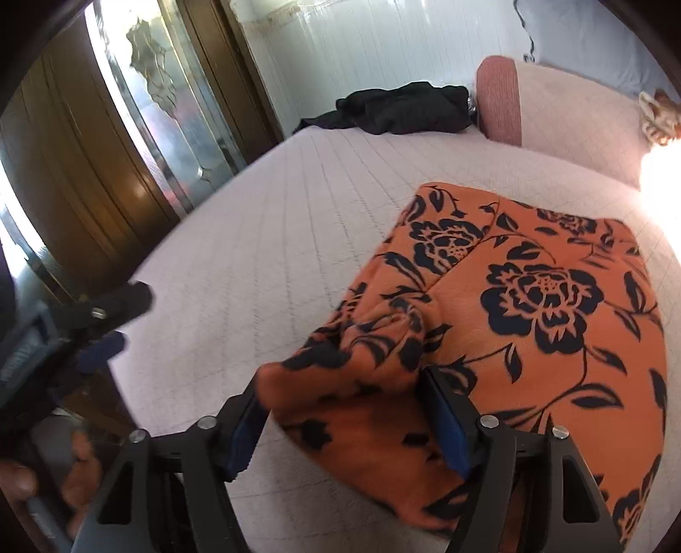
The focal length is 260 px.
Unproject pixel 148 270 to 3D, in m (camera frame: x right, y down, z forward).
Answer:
(-0.365, -0.053, 0.399)

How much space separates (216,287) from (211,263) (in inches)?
2.32

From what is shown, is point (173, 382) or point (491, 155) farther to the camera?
point (491, 155)

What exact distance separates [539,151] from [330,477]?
22.25 inches

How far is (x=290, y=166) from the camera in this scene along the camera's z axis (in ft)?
1.528

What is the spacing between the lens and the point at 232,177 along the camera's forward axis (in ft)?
2.966

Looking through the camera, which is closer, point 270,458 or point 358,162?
point 270,458

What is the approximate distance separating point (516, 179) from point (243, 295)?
1.216ft

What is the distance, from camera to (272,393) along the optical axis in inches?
3.61

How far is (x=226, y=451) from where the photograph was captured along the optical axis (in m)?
0.065

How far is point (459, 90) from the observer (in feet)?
1.258

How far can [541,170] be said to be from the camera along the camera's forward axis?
280 mm

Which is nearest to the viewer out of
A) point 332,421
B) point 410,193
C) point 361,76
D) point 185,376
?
point 332,421

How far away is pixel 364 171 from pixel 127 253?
2.673 ft

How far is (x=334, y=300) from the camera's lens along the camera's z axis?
0.216m

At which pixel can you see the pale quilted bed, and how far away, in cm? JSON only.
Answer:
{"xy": [298, 221], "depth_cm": 31.5}

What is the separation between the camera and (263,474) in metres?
0.137

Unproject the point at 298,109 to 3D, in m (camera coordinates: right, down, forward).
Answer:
(-0.193, -0.818, 0.917)
